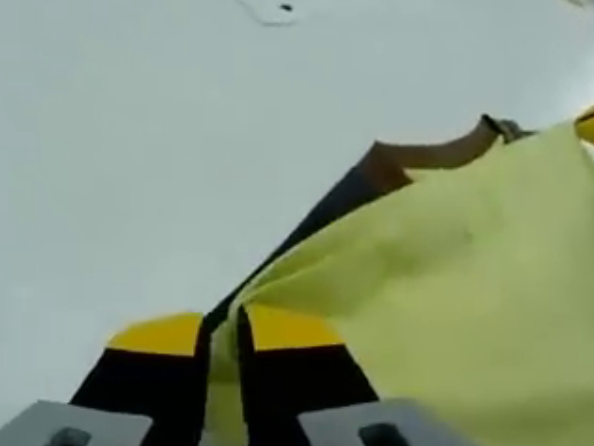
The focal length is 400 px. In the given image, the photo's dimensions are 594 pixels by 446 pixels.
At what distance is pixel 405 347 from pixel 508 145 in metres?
0.162

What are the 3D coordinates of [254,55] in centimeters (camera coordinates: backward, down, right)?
(-23.4, -10.4, -2.5)

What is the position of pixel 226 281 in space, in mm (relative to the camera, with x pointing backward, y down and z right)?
(-151, 23, -26)

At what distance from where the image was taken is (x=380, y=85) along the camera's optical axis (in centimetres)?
25.3

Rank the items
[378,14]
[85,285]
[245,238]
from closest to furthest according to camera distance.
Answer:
[85,285] → [245,238] → [378,14]

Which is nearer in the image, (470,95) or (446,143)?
(446,143)

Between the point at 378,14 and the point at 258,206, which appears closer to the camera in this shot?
the point at 258,206

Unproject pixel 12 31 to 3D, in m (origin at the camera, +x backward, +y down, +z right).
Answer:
(-0.184, -0.115, -0.181)

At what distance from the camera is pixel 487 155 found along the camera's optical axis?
0.232 m

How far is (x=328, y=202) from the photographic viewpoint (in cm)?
18.1

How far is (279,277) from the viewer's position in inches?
5.42

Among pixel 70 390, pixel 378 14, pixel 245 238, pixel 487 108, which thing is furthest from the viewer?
pixel 378 14

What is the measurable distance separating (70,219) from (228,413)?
96 mm

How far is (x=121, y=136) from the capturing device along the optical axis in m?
0.171

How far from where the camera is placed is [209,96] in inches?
7.94

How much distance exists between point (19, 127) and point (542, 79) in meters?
0.472

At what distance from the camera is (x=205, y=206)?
0.166m

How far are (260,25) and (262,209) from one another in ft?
0.513

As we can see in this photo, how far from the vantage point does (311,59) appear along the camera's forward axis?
0.248m

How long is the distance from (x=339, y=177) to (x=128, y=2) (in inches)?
7.61

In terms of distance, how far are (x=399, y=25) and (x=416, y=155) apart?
0.571 ft

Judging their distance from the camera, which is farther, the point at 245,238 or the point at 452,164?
the point at 452,164

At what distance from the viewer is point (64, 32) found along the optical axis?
0.196 m
